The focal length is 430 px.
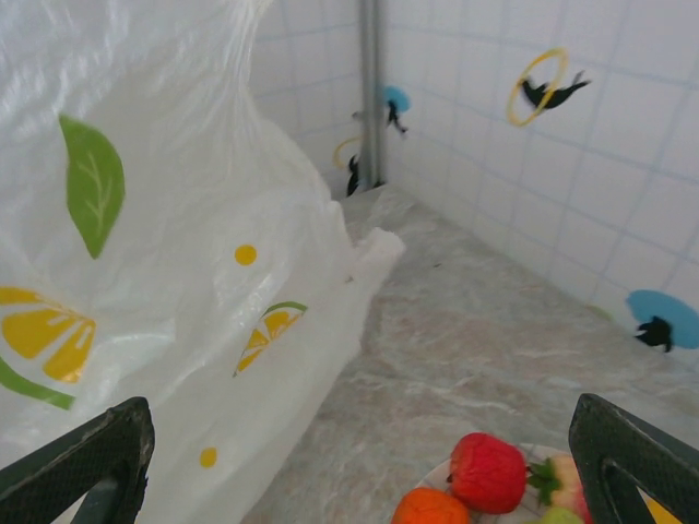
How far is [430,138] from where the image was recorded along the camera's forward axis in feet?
2.398

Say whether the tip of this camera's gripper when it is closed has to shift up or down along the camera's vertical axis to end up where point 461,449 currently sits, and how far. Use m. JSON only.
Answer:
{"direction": "down", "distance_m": 0.121}

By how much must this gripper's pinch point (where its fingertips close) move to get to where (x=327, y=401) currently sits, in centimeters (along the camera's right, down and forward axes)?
(-3.1, 11.5, 36.6)

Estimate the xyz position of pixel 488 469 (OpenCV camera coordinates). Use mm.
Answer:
(106, 163, 333)

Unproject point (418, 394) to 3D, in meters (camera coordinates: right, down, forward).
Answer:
(0.070, 0.143, 0.461)

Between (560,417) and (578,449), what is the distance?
0.394 meters

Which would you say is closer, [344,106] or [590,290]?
[590,290]

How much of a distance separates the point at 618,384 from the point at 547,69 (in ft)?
1.225

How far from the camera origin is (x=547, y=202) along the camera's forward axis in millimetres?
577

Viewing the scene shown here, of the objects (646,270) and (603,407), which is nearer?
(603,407)

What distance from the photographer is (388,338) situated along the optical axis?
528mm

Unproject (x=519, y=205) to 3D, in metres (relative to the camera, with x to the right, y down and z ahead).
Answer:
(0.241, -0.083, 0.619)

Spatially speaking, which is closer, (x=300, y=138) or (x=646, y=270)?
(x=646, y=270)

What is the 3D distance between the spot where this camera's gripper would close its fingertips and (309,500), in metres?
0.337

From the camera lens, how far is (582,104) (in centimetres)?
49.0

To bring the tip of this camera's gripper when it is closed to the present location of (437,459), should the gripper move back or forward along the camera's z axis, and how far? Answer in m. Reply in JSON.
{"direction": "forward", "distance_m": 0.308}

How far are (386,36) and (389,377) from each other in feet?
1.906

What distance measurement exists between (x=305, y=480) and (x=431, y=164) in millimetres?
550

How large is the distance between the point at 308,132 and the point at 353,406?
519 millimetres

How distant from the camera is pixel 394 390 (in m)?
0.466

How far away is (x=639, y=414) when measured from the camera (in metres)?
0.429

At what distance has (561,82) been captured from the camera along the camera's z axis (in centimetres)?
50.2

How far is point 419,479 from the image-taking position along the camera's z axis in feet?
1.272

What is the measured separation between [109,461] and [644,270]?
0.569m

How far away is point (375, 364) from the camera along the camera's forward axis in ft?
1.631

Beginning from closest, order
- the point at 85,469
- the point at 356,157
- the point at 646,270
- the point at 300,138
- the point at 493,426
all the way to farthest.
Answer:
1. the point at 85,469
2. the point at 493,426
3. the point at 646,270
4. the point at 300,138
5. the point at 356,157

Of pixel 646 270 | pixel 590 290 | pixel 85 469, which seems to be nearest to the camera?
pixel 85 469
